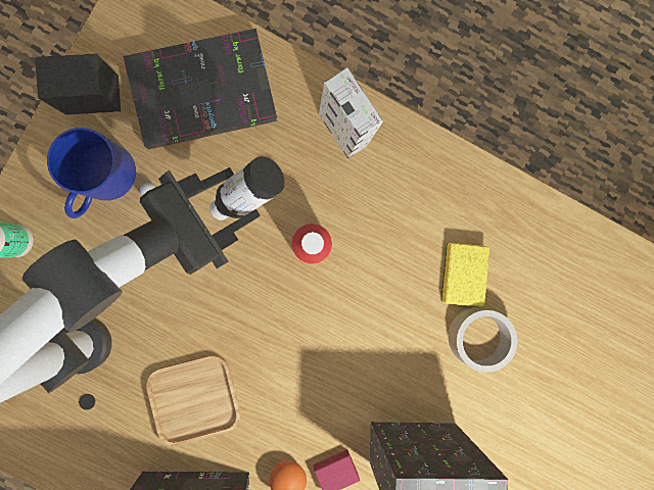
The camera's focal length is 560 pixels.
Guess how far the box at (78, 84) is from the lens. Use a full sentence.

The z-distance from the camera to the box at (78, 84) is 779 millimetres.

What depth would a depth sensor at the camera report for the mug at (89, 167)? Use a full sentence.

As far as I can tell, the mug at (89, 167) is 869 millimetres from the camera.

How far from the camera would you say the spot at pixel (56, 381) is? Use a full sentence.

Measured from the camera, the spot at pixel (56, 381) is 721 millimetres away.

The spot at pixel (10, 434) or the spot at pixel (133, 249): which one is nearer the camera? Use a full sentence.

Between the spot at pixel (10, 434) and the spot at pixel (133, 249), the one closer to the camera is the spot at pixel (133, 249).

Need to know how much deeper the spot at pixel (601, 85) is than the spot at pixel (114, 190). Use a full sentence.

The difference in camera distance, the spot at pixel (601, 85) minus the spot at pixel (114, 190), is 995 millimetres.

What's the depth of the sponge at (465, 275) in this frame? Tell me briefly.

The depth at the sponge at (465, 275) is 873 millimetres.

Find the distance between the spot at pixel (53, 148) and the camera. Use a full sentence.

The distance between the lens and the spot at pixel (53, 148) is 774 millimetres.

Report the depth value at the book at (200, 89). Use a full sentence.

Along the camera's viewing axis, the book at (200, 89) is 860 millimetres out.

